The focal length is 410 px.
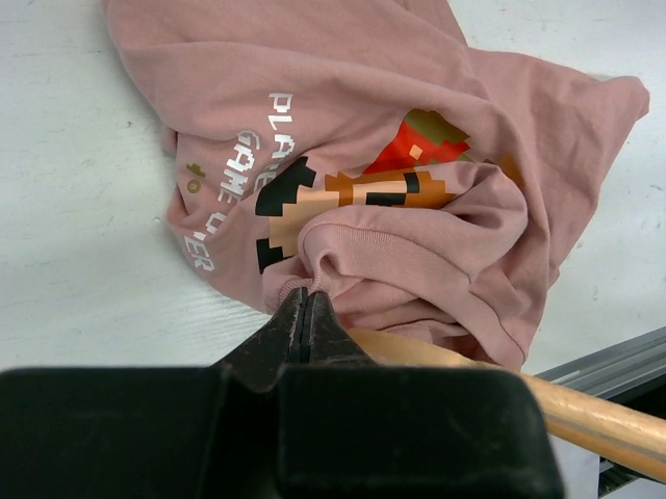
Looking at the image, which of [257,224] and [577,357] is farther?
[577,357]

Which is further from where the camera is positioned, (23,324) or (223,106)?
(23,324)

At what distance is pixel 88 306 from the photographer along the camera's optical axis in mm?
236

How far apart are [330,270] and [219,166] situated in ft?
0.261

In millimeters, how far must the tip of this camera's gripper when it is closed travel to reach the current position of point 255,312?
128

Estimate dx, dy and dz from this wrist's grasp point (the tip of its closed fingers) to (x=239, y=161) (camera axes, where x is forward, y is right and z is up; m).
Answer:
(0.060, -0.038, 0.064)

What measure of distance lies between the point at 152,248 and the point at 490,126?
21.0 cm

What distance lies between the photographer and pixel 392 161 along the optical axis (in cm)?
24.0

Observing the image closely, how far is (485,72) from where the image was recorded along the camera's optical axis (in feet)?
0.930

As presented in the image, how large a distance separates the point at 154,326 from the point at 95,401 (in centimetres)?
23.5

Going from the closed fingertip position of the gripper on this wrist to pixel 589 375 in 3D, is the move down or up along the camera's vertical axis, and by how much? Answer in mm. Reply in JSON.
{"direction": "down", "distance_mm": 99}

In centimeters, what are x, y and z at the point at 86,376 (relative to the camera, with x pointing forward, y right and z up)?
(3.4, -2.0, -1.0)

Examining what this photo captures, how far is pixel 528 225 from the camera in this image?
25.8cm

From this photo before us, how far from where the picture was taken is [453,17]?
28.2 centimetres

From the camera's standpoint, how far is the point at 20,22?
0.208 m

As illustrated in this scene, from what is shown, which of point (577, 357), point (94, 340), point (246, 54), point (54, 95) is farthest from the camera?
point (577, 357)

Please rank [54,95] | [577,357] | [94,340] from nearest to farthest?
[54,95] < [94,340] < [577,357]

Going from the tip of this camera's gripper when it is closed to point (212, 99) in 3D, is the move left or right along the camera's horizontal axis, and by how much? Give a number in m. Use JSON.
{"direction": "left", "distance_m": 0.048}

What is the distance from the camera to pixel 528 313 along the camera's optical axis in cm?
27.2

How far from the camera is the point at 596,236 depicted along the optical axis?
0.360m

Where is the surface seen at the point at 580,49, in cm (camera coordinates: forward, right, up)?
(32.5, 20.5, 16.4)

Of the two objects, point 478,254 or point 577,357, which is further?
point 577,357

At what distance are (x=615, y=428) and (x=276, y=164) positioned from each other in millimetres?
180

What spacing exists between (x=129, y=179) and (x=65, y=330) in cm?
9.5

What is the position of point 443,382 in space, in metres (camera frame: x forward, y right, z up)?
(0.033, 0.010, -0.011)

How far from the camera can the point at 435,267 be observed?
8.61 inches

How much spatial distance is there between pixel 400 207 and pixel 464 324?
8.1cm
